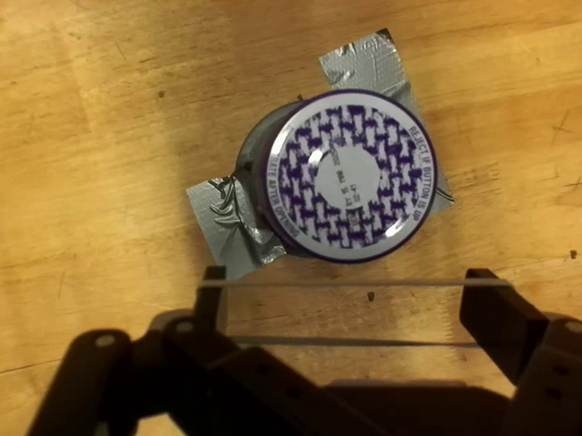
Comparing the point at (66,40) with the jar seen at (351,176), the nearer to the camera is the jar seen at (351,176).
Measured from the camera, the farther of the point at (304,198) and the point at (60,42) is the point at (60,42).
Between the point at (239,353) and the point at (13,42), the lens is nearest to the point at (239,353).
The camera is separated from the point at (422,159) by 16.8 cm.
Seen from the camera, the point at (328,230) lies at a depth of 17.0 cm.
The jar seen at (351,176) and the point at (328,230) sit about 2.2 cm from each other.
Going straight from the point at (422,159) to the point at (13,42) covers 28.0 cm.
